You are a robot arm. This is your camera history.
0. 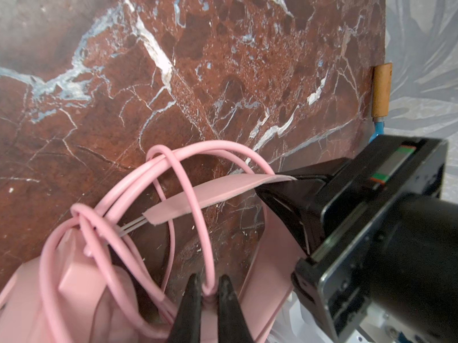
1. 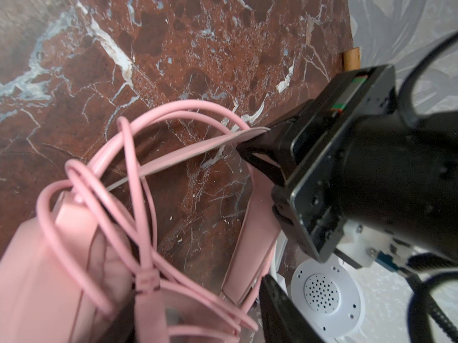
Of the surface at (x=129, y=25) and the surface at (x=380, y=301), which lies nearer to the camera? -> surface at (x=129, y=25)
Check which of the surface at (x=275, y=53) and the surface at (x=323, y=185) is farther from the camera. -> surface at (x=275, y=53)
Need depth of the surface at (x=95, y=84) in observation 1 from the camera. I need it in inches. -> 5.0
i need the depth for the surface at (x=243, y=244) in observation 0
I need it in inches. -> 9.0
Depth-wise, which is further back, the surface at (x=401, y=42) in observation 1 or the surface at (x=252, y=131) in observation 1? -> surface at (x=401, y=42) in observation 1
